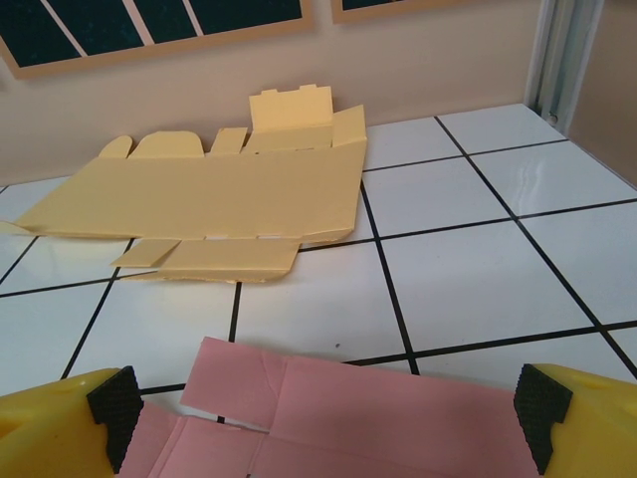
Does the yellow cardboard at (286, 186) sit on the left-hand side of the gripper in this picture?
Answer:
Yes
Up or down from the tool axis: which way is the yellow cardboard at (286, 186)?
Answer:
Down
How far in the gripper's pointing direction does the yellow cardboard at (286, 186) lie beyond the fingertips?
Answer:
273 millimeters
